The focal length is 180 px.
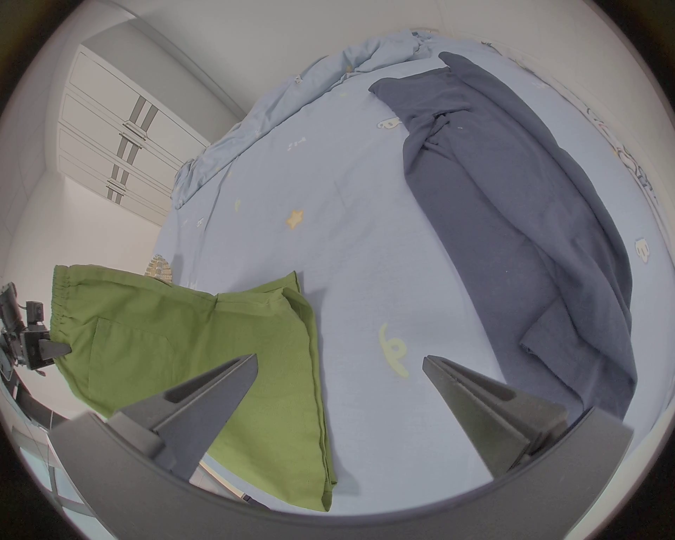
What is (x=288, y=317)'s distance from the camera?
20.3 cm

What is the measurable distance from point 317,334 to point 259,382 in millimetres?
104

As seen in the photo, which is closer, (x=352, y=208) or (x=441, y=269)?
(x=441, y=269)

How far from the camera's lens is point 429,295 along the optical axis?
15.9 centimetres

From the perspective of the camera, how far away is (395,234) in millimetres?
194

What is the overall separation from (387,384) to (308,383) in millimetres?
83

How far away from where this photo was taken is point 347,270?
20.6cm

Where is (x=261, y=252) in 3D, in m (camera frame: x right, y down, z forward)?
(-0.125, -0.029, 0.287)

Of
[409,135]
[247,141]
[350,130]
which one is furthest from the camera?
[247,141]

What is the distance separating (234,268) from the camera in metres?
0.311

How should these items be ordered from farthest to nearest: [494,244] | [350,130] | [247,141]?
[247,141] > [350,130] > [494,244]

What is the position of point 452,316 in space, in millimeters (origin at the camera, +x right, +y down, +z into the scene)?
(103, 42, 143)

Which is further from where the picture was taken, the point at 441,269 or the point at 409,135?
the point at 409,135

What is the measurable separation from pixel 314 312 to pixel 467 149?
278 mm

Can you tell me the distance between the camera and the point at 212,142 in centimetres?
94.9

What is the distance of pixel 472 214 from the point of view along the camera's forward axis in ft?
0.508

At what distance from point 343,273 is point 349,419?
15.6 centimetres

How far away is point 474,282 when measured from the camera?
0.139m

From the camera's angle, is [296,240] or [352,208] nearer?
[352,208]

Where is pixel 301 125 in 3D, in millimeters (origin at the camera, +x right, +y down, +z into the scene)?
(-95, -389, 404)

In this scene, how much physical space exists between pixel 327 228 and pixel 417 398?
0.217 metres

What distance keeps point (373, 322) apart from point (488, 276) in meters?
0.117

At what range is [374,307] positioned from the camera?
7.04 inches
